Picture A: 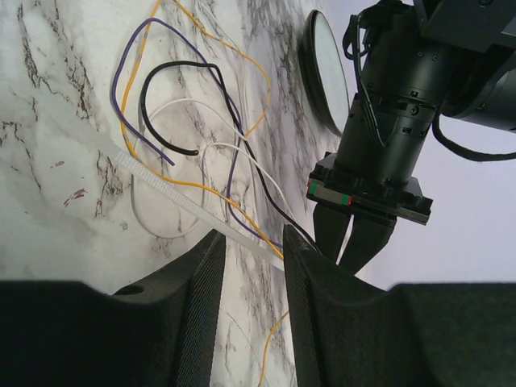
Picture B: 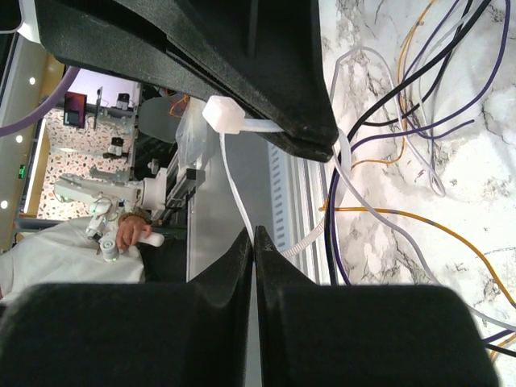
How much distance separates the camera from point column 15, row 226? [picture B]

The distance from the camera to point column 15, row 226 comes out to 336.9 centimeters.

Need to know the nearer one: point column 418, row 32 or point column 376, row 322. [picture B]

Depth-wise, of point column 418, row 32 and point column 376, row 322, the nearer is point column 376, row 322.

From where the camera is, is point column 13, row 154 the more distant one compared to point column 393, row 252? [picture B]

Yes.

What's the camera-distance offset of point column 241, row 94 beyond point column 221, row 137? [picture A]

The additional distance from the camera to point column 241, row 94, beyond point column 221, row 137, is 4.0 centimeters.

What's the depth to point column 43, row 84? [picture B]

The camera is separated from point column 43, row 84 by 372.0 centimeters.

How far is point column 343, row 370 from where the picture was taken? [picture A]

Looking through the camera, point column 343, row 370 is about 5.9 centimeters away.

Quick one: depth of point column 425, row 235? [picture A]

Seen from the camera, point column 425, row 235 lies at a depth of 64.5 centimeters.

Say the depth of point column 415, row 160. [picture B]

The camera is separated from point column 415, row 160 by 24.5 centimeters.

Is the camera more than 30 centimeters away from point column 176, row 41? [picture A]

No.

